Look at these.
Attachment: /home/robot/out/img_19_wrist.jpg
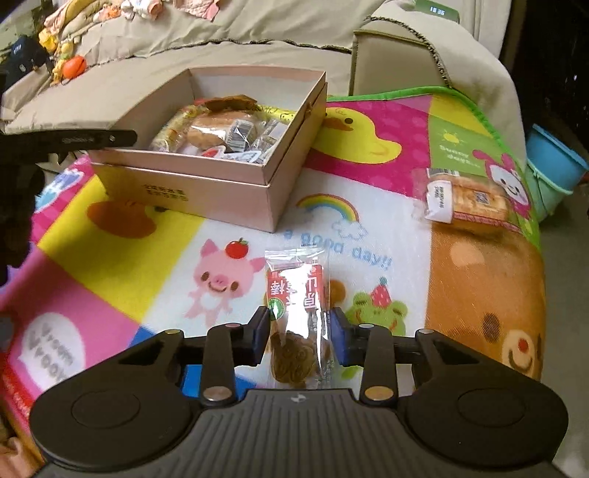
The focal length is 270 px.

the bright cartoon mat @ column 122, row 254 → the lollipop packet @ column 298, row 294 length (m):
0.181
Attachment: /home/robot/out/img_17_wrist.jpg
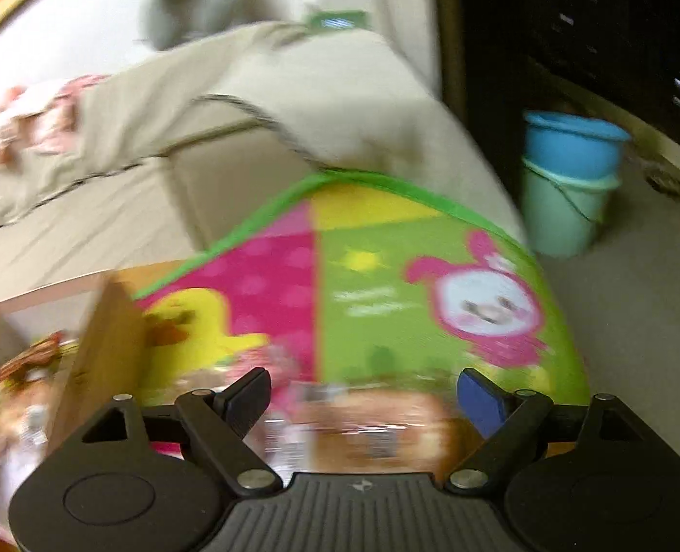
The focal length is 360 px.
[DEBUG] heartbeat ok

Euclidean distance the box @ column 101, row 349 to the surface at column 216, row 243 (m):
0.171
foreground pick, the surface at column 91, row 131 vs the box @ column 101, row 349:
box @ column 101, row 349
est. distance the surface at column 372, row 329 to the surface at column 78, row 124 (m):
1.117
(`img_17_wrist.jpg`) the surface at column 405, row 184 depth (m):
0.311
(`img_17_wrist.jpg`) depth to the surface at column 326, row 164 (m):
0.291
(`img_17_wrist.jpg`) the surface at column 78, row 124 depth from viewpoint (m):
0.813
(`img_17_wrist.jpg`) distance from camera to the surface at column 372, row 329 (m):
0.245
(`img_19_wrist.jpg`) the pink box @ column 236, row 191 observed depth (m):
0.200
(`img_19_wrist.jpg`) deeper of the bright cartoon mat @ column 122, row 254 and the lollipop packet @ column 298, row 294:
bright cartoon mat
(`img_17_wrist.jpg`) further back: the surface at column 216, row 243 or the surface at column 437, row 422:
surface at column 216, row 243
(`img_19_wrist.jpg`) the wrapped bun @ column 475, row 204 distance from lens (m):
0.211
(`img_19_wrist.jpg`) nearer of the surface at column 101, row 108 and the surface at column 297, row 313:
surface at column 297, row 313
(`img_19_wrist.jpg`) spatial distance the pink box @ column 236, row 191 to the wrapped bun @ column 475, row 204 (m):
0.208
